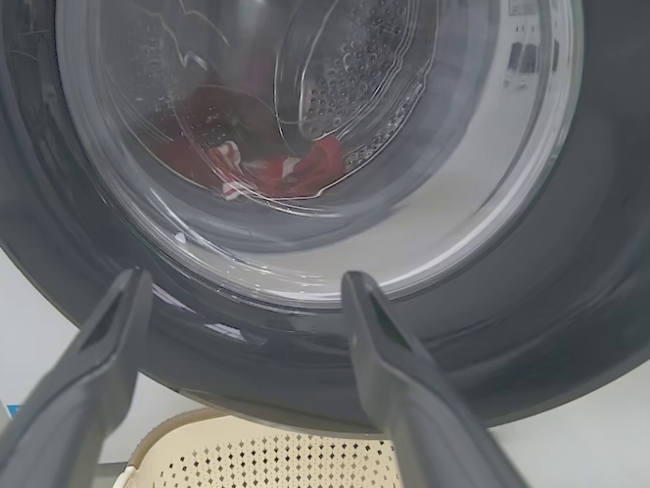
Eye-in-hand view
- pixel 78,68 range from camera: 30 centimetres
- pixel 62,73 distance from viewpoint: 30 centimetres
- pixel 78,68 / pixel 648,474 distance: 71 centimetres
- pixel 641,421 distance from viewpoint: 65 centimetres
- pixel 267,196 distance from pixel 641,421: 57 centimetres
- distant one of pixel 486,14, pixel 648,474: pixel 648,474
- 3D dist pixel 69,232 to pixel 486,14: 33 centimetres
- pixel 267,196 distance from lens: 41 centimetres
